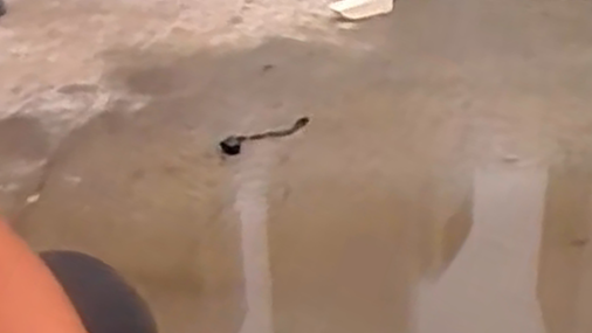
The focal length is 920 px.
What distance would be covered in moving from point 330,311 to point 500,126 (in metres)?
0.539

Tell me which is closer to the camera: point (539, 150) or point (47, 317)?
point (47, 317)

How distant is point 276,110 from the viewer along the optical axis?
5.122 ft

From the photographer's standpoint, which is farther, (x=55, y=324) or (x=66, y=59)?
(x=66, y=59)

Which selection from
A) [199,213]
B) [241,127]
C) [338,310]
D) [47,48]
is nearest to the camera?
[338,310]

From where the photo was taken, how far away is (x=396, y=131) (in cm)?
146.3

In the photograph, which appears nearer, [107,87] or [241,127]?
[241,127]

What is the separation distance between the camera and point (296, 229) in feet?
4.096

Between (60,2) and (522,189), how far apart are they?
4.442 feet

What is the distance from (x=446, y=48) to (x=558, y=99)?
318 millimetres

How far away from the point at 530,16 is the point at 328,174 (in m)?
0.772

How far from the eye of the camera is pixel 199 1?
2.129m

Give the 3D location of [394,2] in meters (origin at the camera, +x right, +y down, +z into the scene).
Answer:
(0.215, -0.357, 1.999)

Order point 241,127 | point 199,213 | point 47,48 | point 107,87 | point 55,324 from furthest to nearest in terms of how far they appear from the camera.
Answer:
point 47,48, point 107,87, point 241,127, point 199,213, point 55,324

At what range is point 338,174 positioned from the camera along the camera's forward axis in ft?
4.429

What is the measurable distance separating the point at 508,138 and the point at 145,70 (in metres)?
0.710

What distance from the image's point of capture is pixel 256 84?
1675 millimetres

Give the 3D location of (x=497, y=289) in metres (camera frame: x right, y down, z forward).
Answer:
(0.238, 0.144, 1.096)

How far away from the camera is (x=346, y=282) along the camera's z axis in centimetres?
113.5

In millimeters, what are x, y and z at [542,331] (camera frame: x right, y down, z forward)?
(271, 182, 1030)

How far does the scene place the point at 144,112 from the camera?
156.0 cm

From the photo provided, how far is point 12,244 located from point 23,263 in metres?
0.012

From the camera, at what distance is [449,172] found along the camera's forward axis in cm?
132.9
